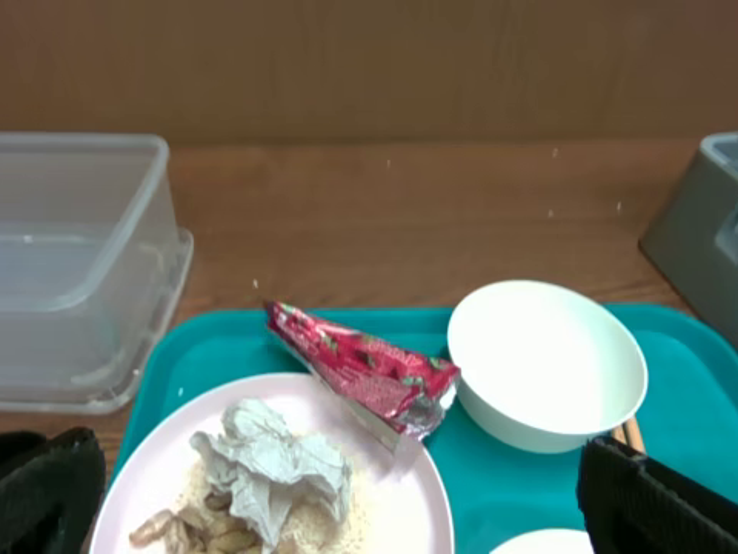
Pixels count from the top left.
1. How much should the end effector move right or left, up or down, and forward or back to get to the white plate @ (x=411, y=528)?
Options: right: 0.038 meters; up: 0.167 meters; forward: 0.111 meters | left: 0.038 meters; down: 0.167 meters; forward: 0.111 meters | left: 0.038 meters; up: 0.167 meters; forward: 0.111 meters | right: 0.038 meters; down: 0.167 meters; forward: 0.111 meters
right: 0.038 meters; down: 0.167 meters; forward: 0.111 meters
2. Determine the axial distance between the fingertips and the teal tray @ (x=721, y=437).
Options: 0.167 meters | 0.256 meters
0.167 meters
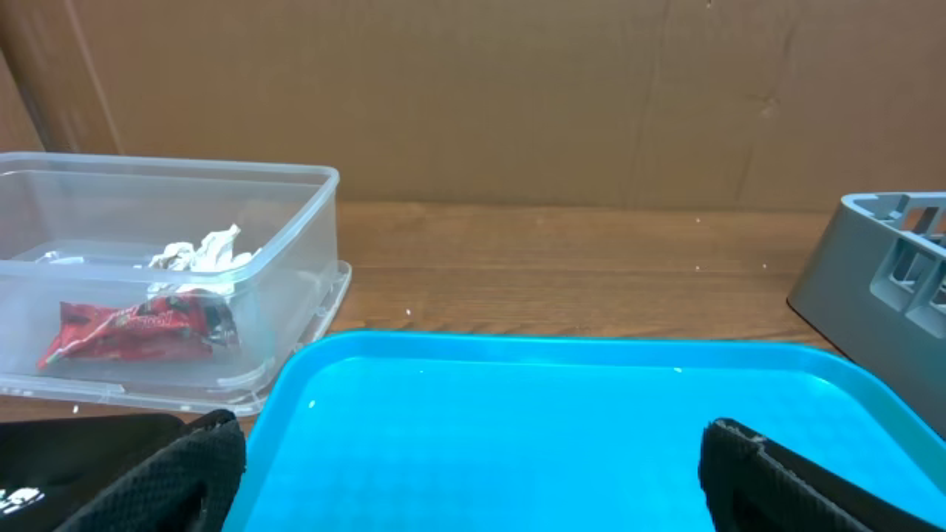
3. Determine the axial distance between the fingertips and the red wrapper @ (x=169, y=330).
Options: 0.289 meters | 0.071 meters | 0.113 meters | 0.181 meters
0.181 meters
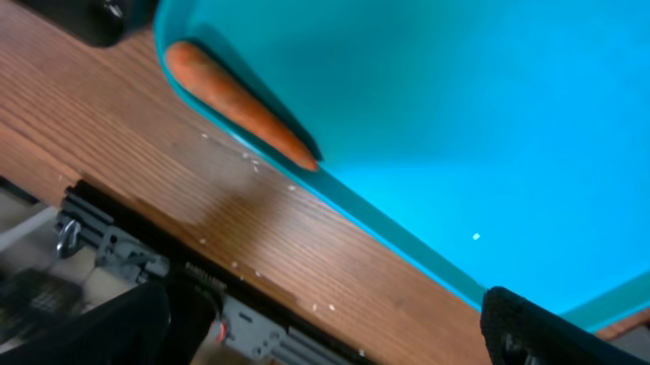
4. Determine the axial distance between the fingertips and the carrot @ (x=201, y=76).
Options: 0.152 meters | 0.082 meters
0.152 meters
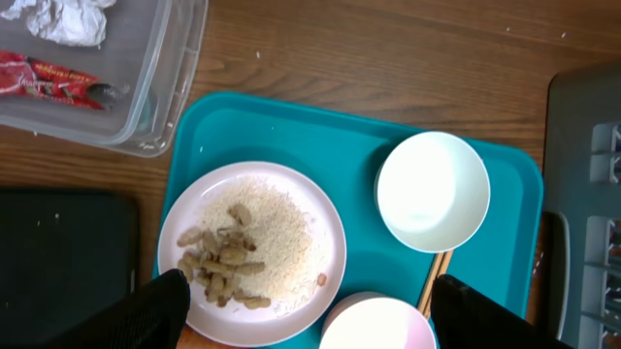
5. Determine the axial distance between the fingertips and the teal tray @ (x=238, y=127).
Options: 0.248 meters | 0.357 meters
0.248 meters
